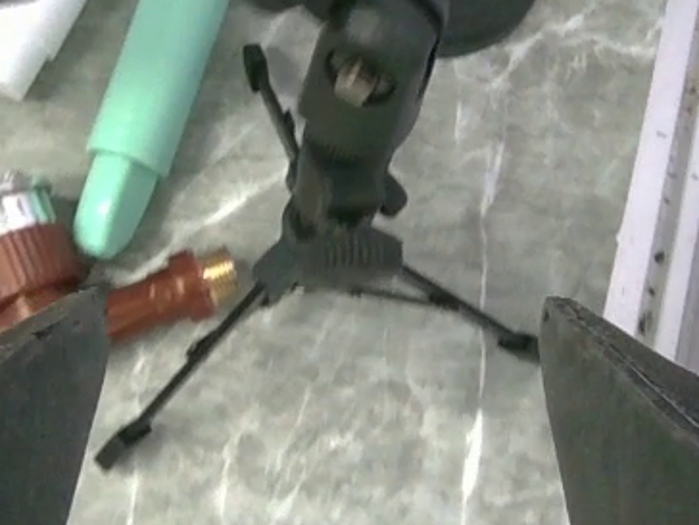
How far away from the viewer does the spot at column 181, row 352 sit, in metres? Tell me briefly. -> The distance between the lens and the spot at column 181, row 352 is 0.317 m.
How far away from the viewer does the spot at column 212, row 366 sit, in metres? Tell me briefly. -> The distance between the lens and the spot at column 212, row 366 is 0.318 m.
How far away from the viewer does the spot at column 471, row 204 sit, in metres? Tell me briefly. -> The distance between the lens and the spot at column 471, row 204 is 0.343 m.
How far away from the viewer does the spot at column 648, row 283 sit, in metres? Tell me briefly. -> The distance between the lens and the spot at column 648, row 283 is 0.350 m.
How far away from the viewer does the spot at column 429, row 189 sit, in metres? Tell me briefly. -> The distance between the lens and the spot at column 429, row 189 is 0.342 m.
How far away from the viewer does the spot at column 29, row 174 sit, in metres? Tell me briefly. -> The distance between the lens and the spot at column 29, row 174 is 0.325 m.
